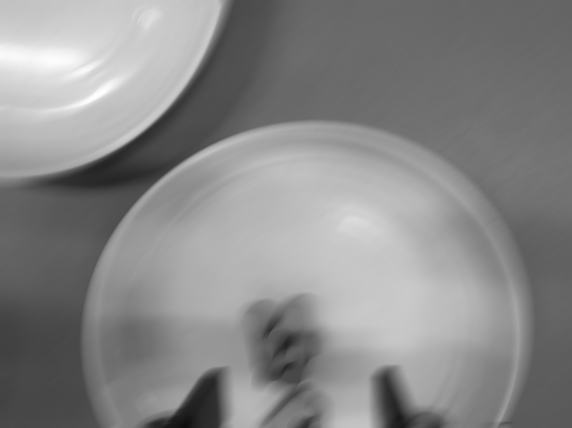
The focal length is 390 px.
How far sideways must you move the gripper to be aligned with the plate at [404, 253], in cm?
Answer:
Right 5.1 cm.
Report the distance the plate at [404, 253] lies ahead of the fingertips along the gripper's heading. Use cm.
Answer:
3.7 cm.
